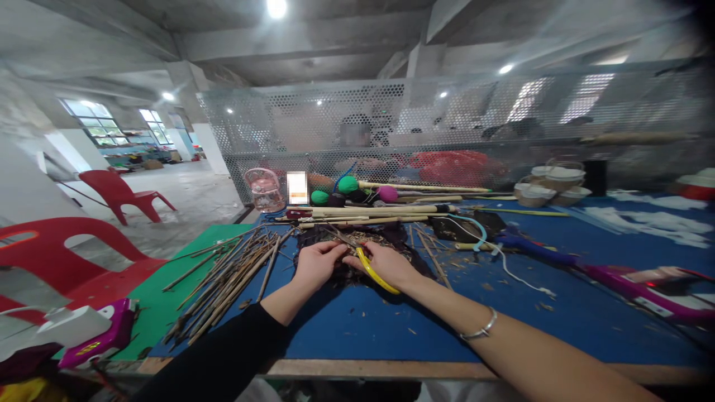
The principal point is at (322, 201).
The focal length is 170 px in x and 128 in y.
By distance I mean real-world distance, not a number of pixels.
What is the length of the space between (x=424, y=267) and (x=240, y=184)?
0.70 m

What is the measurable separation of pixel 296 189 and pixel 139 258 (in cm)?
108.5

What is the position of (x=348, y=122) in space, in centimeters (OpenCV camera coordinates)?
(17.0, -67.5, 112.9)

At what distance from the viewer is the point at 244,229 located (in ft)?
1.85

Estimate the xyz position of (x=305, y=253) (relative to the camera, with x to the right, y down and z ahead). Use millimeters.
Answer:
(-30, 124, 309)

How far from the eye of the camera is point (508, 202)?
634 mm

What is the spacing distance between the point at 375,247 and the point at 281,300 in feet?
0.62

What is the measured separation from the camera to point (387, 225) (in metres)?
0.46

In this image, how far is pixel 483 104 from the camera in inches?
190.53

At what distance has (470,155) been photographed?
0.73m

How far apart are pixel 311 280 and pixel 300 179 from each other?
49.2 cm

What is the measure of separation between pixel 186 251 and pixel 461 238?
29.04 inches

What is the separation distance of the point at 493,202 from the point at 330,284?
0.71 meters

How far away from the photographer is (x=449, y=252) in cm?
39.8

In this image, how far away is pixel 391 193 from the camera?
592 mm

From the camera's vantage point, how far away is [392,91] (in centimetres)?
341.1

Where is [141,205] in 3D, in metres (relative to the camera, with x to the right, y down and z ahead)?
(-2.289, 0.072, 2.219)

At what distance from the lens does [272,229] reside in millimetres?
536
